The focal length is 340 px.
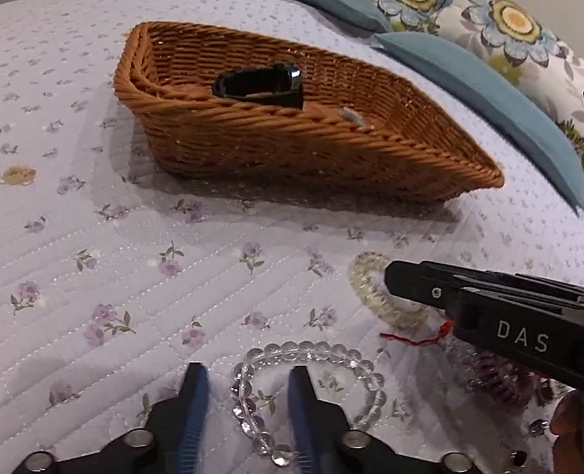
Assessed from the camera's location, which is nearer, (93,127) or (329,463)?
(329,463)

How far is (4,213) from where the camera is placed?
0.406 feet

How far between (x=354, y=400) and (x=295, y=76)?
0.662 ft

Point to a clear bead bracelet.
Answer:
(336, 353)

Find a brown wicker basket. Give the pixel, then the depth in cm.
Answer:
(369,169), 21.5 cm

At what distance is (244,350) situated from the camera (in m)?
0.128

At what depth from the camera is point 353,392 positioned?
13.2 centimetres

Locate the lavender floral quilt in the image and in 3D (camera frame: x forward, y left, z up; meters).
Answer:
(11, 268), at (0.108, 0.118, -0.009)

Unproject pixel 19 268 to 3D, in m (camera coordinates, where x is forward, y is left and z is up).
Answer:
(0.110, 0.115, -0.009)

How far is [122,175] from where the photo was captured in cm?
17.1

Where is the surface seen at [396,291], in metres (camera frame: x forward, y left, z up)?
(0.176, -0.056, -0.028)

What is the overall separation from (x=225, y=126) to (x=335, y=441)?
0.421ft

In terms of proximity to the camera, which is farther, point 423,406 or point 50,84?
point 50,84

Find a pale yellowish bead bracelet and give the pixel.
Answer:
(363, 284)

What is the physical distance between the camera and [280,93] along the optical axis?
0.688 feet

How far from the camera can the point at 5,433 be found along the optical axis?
6.7 centimetres

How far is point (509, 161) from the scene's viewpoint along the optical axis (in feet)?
1.840

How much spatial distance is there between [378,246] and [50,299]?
0.606ft

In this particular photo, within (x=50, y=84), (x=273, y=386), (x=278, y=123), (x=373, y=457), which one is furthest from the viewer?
(x=50, y=84)

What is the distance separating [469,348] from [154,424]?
0.177 metres

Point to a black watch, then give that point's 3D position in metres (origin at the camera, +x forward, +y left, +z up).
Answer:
(258, 85), at (0.248, 0.023, 0.120)

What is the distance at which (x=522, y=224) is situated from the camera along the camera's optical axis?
1.191 ft
